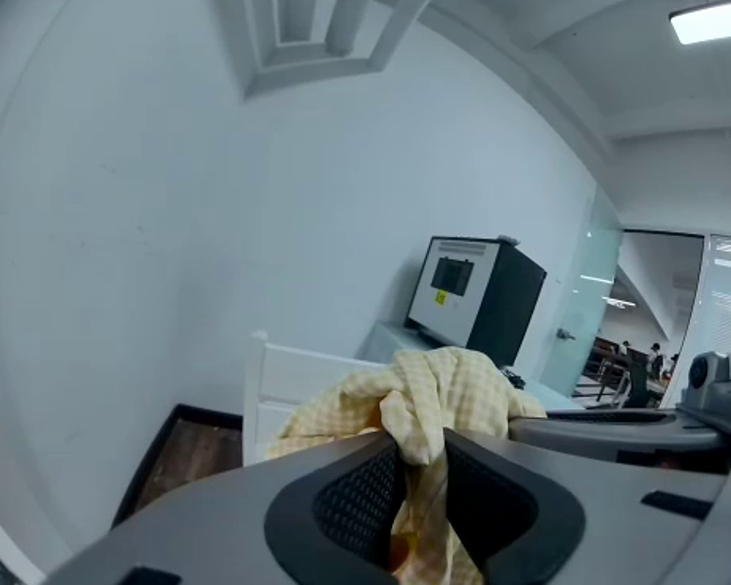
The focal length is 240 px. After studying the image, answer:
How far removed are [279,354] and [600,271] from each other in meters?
2.69

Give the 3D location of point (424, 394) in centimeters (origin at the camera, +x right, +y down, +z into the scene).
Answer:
(2.6, 4.6, 9.9)

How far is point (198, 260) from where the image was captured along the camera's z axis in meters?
0.99

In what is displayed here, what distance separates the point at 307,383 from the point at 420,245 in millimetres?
970

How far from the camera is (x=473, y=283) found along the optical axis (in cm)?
79.1

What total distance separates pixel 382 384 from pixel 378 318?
1114 mm

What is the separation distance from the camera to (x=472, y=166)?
3.953ft

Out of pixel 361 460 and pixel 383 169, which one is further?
pixel 383 169

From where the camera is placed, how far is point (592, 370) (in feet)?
9.86

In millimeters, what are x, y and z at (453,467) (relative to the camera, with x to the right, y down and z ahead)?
(33, 72, 79)

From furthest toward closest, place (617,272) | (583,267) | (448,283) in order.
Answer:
(617,272) > (583,267) > (448,283)

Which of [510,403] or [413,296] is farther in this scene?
[413,296]

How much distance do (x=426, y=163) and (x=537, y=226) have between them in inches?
36.41

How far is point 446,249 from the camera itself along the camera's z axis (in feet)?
3.18

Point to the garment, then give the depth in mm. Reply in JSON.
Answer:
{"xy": [423, 424], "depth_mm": 91}

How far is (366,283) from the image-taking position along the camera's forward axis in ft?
3.86

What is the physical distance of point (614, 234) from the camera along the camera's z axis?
161.1 centimetres

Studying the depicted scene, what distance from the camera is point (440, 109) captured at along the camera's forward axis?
3.677 feet
